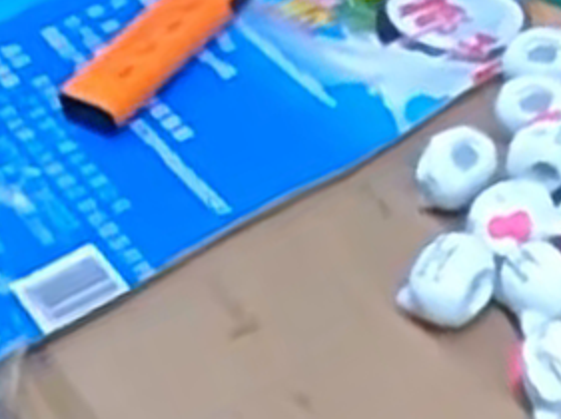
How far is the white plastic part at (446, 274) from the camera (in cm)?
43.1
